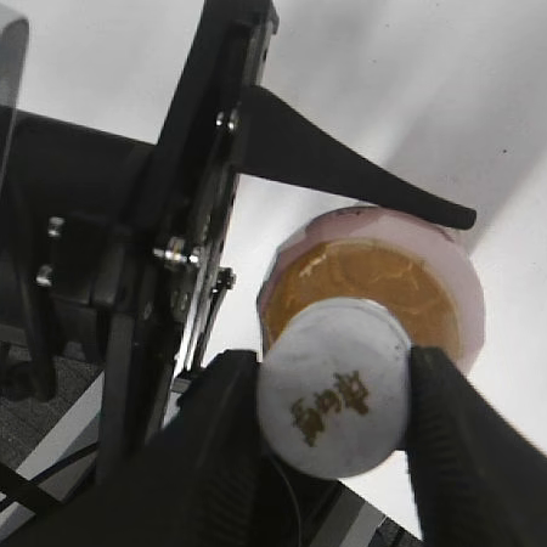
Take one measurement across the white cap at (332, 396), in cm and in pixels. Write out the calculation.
Actual size ≈ 3.4 cm
Opposite edges: (329, 479), (336, 297)
Size in pixels = √((336 - 329)² + (479 - 297)²) = 182 px
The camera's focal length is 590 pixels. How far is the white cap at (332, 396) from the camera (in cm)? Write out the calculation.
Depth = focal length · actual size / size in pixels = 590 · 3.4 / 182 = 11.0 cm
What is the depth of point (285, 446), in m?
0.108
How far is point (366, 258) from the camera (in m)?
0.149
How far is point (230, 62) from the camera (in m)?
0.170
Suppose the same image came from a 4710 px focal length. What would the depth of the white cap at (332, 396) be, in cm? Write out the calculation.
Depth = focal length · actual size / size in pixels = 4710 · 3.4 / 182 = 88.0 cm
